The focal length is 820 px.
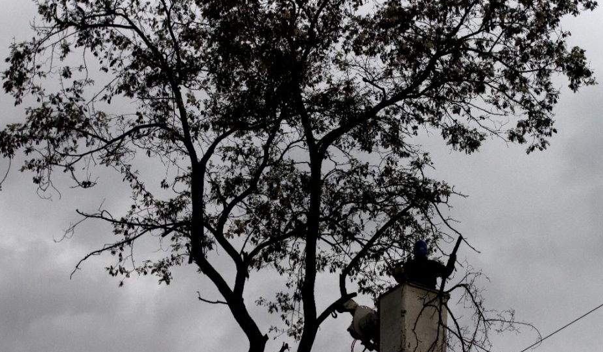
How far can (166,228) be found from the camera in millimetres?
13235

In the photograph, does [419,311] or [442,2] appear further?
[442,2]

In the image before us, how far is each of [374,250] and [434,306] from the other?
6.47 metres

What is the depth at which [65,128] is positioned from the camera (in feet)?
43.0

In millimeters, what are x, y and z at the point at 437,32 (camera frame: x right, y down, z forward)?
(2160, -2268, 13004)

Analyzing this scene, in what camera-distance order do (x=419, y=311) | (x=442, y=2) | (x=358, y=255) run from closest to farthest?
(x=419, y=311), (x=358, y=255), (x=442, y=2)

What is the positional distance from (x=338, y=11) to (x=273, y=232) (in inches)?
153

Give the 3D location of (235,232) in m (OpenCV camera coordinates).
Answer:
(-1.12, 0.96, 14.05)

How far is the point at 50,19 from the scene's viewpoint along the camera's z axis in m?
13.8

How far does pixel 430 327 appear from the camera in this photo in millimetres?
7407

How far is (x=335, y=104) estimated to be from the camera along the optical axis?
13.8 m

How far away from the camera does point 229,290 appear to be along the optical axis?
12860 millimetres

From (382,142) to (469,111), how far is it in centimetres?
155

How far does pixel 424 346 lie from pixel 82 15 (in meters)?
9.19

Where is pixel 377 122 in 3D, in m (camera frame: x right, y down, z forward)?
(1.30, -0.91, 14.13)

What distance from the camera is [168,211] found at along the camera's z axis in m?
14.0

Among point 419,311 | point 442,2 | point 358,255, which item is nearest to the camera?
point 419,311

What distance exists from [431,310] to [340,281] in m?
3.31

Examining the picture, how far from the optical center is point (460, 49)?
12970 millimetres

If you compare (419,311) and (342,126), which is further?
(342,126)

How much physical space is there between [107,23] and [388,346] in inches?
344

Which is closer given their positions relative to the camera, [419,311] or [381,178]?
[419,311]

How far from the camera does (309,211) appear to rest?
12.8 meters
